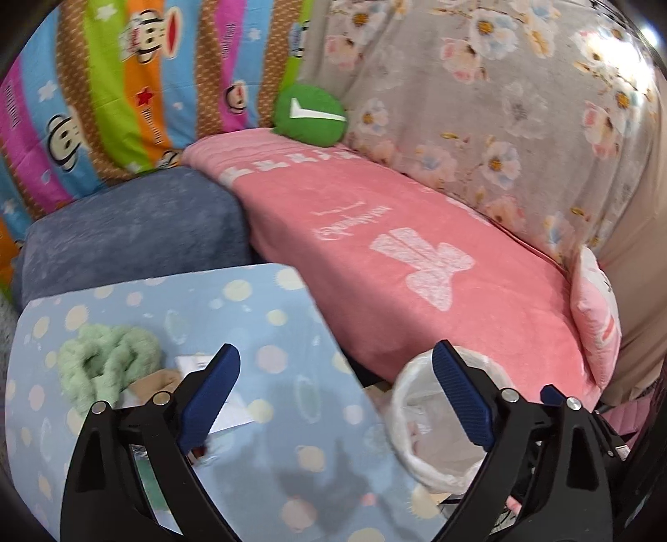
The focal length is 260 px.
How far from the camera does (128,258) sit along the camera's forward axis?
463mm

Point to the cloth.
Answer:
[108, 363]

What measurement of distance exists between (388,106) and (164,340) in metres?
1.102

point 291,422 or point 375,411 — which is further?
point 375,411

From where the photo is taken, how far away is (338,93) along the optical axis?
102.7 centimetres

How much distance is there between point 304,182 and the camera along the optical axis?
73.1 cm

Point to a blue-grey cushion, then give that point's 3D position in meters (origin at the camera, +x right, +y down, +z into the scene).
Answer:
[133,234], at (-0.495, -0.090, 0.484)

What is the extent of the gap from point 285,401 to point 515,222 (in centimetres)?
98.6

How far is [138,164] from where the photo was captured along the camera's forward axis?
2.114 ft

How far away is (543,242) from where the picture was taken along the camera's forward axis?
745 mm

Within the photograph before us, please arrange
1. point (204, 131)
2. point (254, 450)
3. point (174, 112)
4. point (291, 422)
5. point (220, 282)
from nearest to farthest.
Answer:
point (254, 450) → point (291, 422) → point (220, 282) → point (174, 112) → point (204, 131)

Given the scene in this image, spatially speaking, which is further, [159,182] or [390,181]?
[390,181]

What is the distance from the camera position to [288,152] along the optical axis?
0.899 metres

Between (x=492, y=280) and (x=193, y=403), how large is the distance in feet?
2.263

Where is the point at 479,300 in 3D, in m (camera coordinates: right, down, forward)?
(0.324, 0.067, 0.507)

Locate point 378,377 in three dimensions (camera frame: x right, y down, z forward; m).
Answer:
(0.105, 0.253, 0.568)

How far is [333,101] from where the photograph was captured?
1.042 metres

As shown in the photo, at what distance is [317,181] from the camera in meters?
0.758

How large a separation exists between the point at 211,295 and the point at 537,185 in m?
1.046
